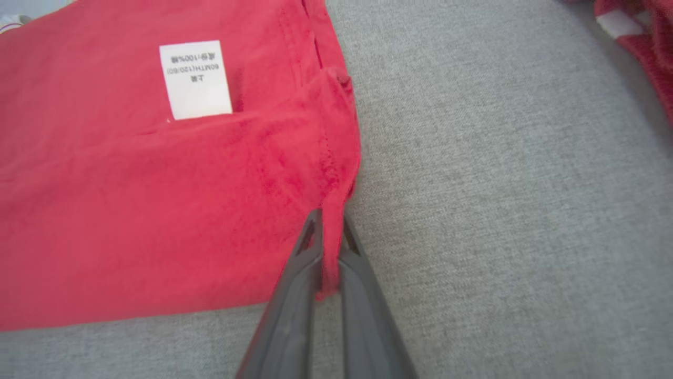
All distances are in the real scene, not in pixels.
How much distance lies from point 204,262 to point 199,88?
77mm

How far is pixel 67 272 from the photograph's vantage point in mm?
111

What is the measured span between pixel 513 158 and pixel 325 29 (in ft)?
0.388

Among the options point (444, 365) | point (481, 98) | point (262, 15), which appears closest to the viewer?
point (444, 365)

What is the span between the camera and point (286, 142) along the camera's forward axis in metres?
0.114

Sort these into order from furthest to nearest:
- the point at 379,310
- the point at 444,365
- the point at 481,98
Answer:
the point at 481,98
the point at 444,365
the point at 379,310

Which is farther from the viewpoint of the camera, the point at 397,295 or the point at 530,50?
the point at 530,50

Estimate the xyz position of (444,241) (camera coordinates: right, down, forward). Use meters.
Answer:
(0.041, 0.013, 0.098)

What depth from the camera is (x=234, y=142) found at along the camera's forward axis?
0.380ft

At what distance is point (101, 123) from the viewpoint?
0.448 feet

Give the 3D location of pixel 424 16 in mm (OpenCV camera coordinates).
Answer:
(49, -107, 141)

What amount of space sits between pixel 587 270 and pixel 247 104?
0.159m

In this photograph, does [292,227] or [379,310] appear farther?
[292,227]

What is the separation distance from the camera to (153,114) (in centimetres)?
13.4

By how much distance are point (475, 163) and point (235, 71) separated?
128 mm

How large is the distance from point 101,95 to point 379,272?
0.186 metres

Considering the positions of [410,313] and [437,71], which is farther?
[437,71]

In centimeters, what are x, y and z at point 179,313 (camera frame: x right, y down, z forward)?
(-6.4, 4.3, 10.3)

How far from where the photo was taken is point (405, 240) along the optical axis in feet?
0.327

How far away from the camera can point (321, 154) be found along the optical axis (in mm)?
109

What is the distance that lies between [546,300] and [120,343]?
16.4 centimetres

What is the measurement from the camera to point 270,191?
0.110m

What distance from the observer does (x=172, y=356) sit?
97mm
